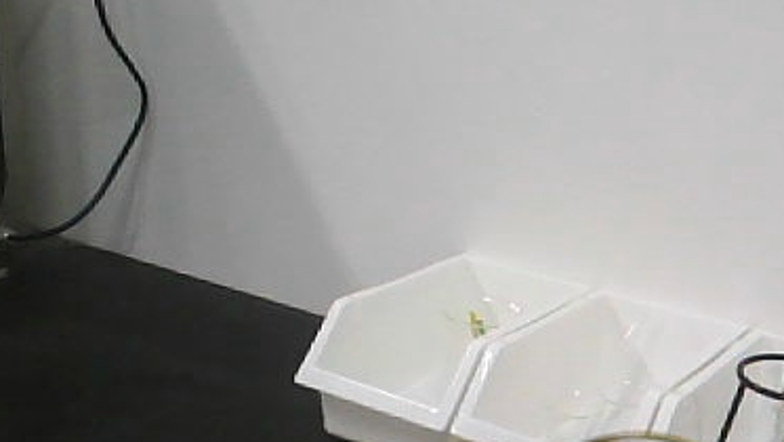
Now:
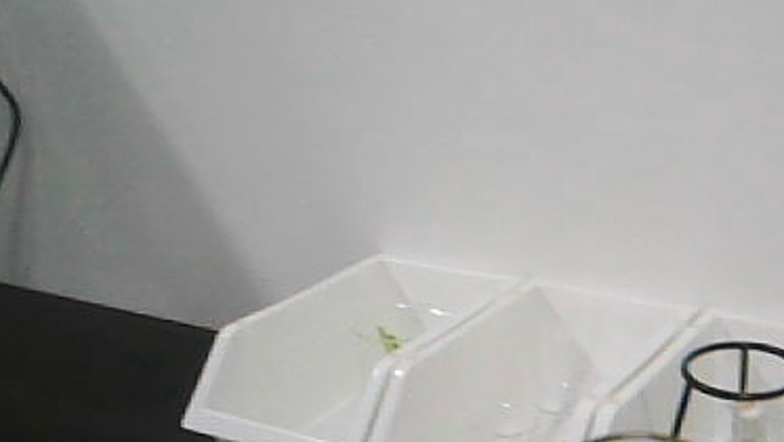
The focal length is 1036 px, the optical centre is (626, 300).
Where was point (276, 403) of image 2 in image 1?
[370, 372]
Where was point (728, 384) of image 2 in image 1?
[776, 387]
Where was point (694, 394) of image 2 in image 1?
[747, 393]
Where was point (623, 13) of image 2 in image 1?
[713, 65]
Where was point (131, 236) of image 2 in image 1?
[239, 218]
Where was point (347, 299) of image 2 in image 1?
[437, 290]
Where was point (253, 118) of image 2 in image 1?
[368, 124]
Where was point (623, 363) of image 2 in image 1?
[676, 370]
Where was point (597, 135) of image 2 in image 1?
[677, 168]
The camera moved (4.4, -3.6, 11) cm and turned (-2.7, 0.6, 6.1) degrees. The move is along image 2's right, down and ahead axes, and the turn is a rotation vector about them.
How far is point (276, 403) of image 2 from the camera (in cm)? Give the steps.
Same point in image 1: (370, 372)
Lens distortion: small
Corrected for the turn = (370, 372) rotated by (2.7, -0.6, -6.1) degrees = (366, 351)
Parallax in x = 366 - 276 = 90 px
Pixels from centre = 366 - 626 = -260 px
Depth = (focal length · move right - pixels from centre · move ahead) / parallax = (1036 · 4.4 - (-260) · 11) / 90 = (4558.4 - (-2860)) / 90 = 7418.4 / 90 = 82.4 cm
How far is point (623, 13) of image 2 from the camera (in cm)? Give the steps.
Same point in image 1: (713, 65)
Lens distortion: small
Corrected for the turn = (713, 65) rotated by (2.7, -0.6, -6.1) degrees = (675, 6)
Parallax in x = 675 - 623 = 52 px
Pixels from centre = 675 - 626 = 49 px
Depth = (focal length · move right - pixels from centre · move ahead) / parallax = (1036 · 4.4 - 49 · 11) / 52 = (4558.4 - 539) / 52 = 4019.4 / 52 = 77.3 cm
